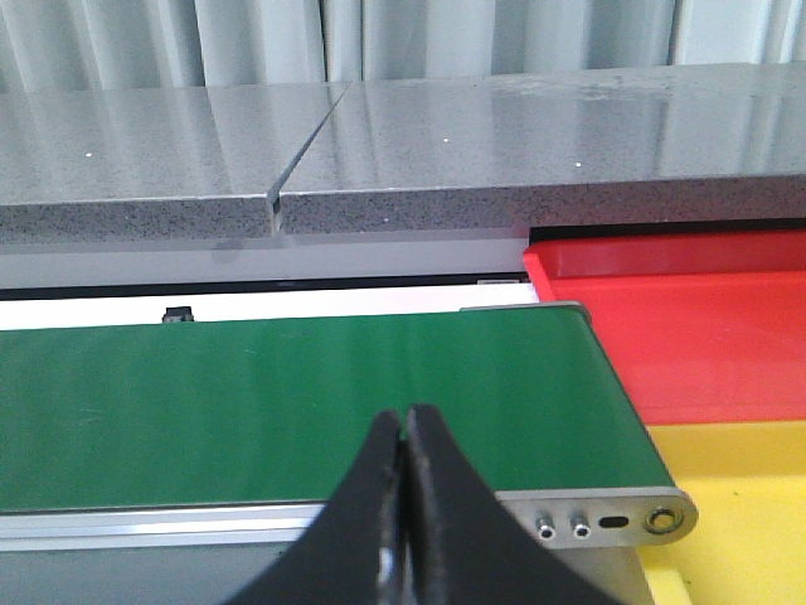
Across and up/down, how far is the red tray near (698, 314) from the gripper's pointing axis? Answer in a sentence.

To center the red tray near (698, 314) on the tool axis, the gripper moves 23 cm to the right and 12 cm down.

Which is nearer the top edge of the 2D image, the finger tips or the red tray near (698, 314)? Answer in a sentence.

The red tray near (698, 314) is nearer the top of the 2D image than the finger tips.

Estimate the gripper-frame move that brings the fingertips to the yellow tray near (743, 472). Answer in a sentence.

The TCP reaches the yellow tray near (743, 472) after a tool-frame translation of 18 cm to the right, 14 cm down and 19 cm forward.

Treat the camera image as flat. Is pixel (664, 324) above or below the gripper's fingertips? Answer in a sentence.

In the camera image, pixel (664, 324) is above the gripper's fingertips.

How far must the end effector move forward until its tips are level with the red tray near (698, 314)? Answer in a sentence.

Along the tool axis, the red tray near (698, 314) sits beyond the tool tip by 36 cm.

